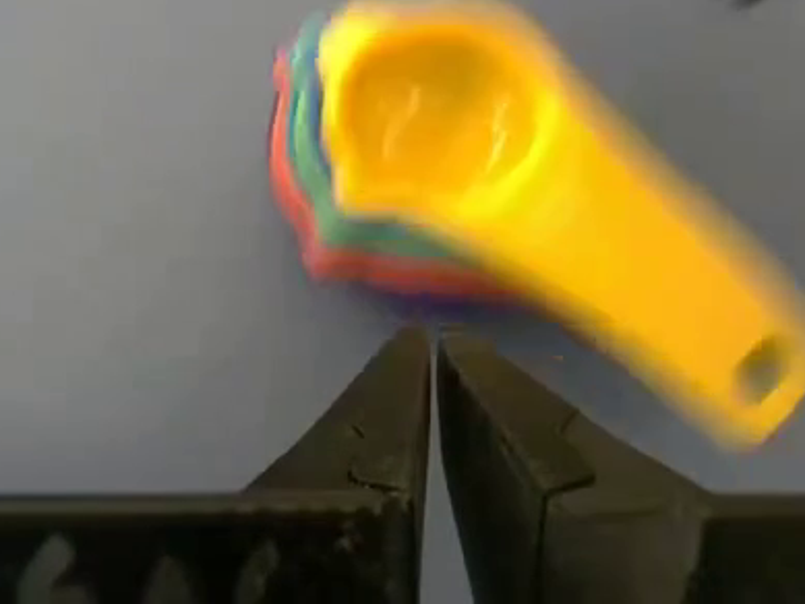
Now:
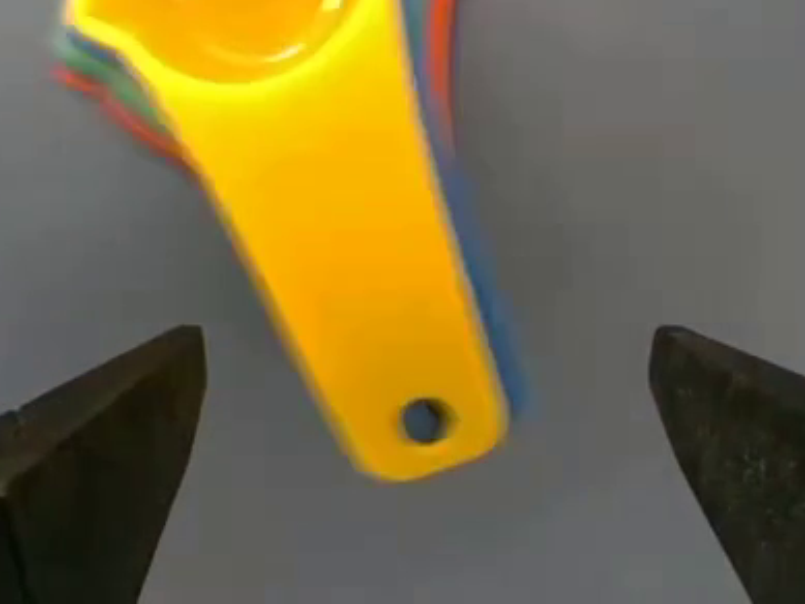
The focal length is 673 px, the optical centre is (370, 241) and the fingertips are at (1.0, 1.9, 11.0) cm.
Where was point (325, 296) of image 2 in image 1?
[649, 304]
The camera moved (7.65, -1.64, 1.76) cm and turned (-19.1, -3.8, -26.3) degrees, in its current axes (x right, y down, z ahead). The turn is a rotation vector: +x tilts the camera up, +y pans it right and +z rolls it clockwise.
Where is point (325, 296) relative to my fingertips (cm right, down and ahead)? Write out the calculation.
Same point in image 1: (649, 304)
Lens distortion: small
Corrected for the turn = (649, 304) rotated by (19.1, 3.8, 26.3) degrees = (692, 215)
Parallax in x = 692 - 325 = 367 px
Pixels from centre = 692 - 370 = 322 px
Depth = (focal length * move right - pixels from centre * move ahead) / parallax = (673 * 7.65 - 322 * 1.76) / 367 = (5148.45 - 566.72) / 367 = 4581.73 / 367 = 12.5 cm
Right of the camera = (x - centre x) * depth / focal length = (325 - 370) * 12.5 / 673 = -0.8 cm
Down from the camera = (y - centre y) * depth / focal length = (296 - 241) * 12.5 / 673 = 1.0 cm
From the fingertips = (right, down, depth) - fingertips = (-0.8, 1.0, 12.5) - (1.0, 1.9, 11.0) = (-1.8, -0.9, 1.5) cm
Would closing now pinch that exact spot? no
